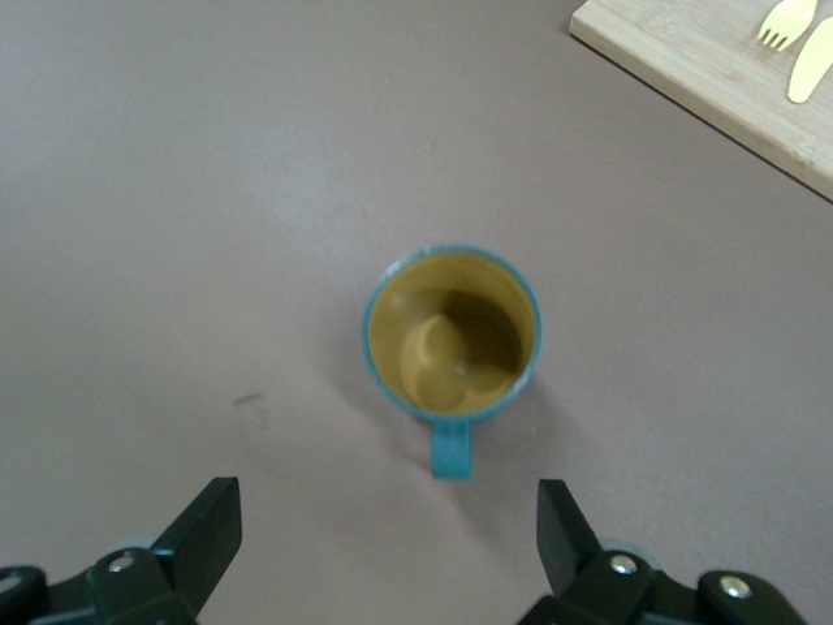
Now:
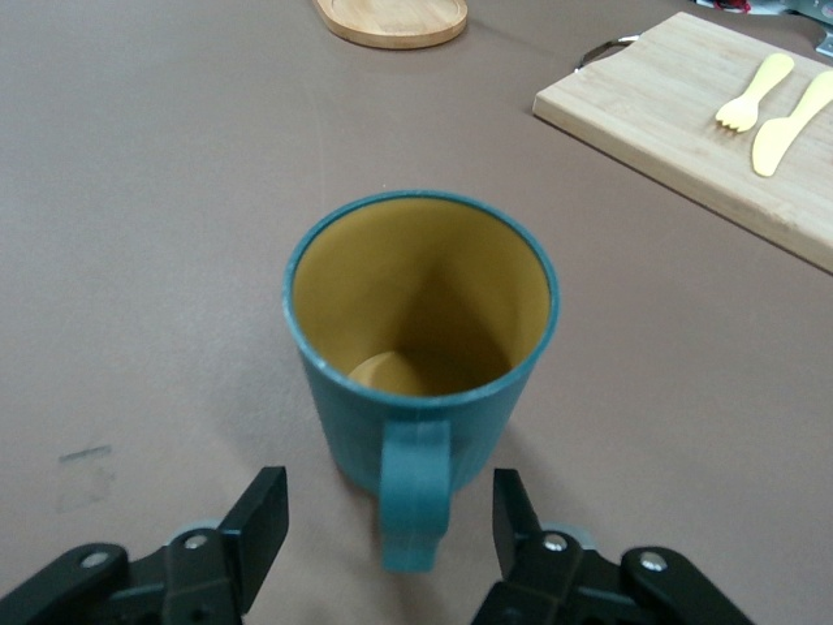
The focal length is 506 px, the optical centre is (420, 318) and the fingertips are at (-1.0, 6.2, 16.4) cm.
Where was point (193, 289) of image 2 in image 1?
[295, 247]
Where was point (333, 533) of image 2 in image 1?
[409, 444]
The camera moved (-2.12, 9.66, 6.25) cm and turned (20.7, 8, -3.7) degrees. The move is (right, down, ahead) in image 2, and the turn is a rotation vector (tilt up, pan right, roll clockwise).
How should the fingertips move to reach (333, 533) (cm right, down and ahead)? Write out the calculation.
Same point in image 1: (409, 444)
Lens distortion: small
Without the rotation = (409, 444) rotated by (-20.7, -8, 3.7) degrees = (312, 669)
Shift in y = 669 − 533 = 136 px
Pixels from centre = 669 − 318 = 351 px
Depth = (focal length × move down − pixels from centre × move ahead) ÷ shift = (506 × 9.66 − 351 × 6.25) ÷ 136 = (4887.96 − 2193.75) ÷ 136 = 2694.21 ÷ 136 = 19.8 cm
Right of the camera = (x − centre x) × depth ÷ focal length = (333 − 420) × 19.8 ÷ 506 = -3.4 cm
Down from the camera = (y − centre y) × depth ÷ focal length = (533 − 318) × 19.8 ÷ 506 = 8.4 cm
From the fingertips = (right, down, depth) − fingertips = (-3.4, 8.4, 19.8) − (-1.0, 6.2, 16.4) = (-2.4, 2.2, 3.4) cm
Between the fingers? no
